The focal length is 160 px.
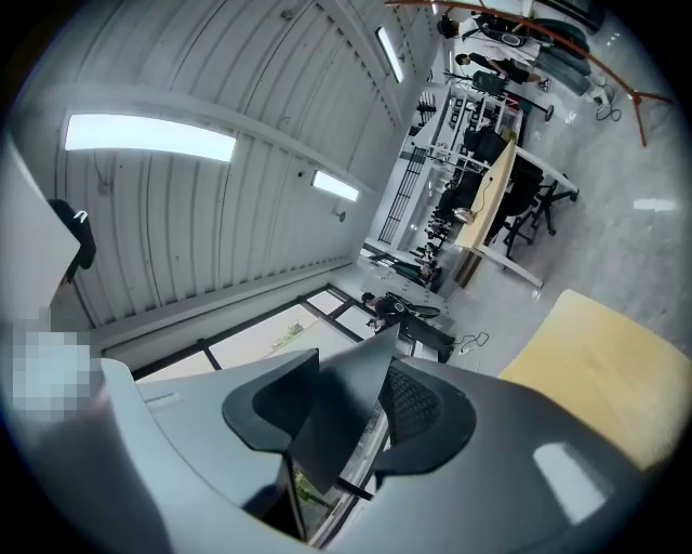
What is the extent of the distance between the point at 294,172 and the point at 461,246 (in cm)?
218.9

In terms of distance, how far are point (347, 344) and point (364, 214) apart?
3207mm

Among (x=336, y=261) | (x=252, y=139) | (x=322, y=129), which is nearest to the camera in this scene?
(x=252, y=139)

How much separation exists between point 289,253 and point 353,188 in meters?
1.51

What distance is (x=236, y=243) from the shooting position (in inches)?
67.31

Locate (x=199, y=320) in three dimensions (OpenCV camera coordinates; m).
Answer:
(-1.616, 0.503, 1.381)

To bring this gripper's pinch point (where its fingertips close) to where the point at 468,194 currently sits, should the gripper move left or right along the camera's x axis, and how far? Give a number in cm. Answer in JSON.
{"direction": "right", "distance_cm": 168.5}

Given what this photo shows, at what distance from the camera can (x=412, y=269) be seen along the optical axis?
428.1 centimetres

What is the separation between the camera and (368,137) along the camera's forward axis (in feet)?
8.65

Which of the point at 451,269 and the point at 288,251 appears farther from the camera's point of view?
the point at 451,269

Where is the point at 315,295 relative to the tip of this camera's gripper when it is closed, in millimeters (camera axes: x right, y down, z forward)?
(-656, 379, 3145)

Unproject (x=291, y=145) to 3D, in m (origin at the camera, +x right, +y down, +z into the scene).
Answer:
(-0.609, -1.393, 1.439)

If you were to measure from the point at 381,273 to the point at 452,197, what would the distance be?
190.4 centimetres

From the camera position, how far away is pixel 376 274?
3164mm

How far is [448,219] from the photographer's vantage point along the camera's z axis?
6.658ft

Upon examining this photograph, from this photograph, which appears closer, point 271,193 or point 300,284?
point 271,193

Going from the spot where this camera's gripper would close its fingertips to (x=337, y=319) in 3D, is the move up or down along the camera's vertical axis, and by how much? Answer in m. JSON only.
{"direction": "down", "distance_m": 0.740}

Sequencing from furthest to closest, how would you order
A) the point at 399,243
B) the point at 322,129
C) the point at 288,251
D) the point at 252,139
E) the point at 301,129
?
the point at 399,243 → the point at 288,251 → the point at 322,129 → the point at 301,129 → the point at 252,139

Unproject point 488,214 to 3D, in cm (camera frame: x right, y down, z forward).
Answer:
(107.8, -46.1, 98.5)

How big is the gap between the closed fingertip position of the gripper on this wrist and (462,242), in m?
1.88

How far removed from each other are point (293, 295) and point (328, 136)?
260.4 centimetres

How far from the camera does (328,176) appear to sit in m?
1.92

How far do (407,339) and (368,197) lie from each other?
3.36 m

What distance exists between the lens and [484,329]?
1.52 metres

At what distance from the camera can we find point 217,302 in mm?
1600

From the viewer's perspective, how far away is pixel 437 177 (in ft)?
22.41

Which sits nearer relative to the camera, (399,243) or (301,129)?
(301,129)
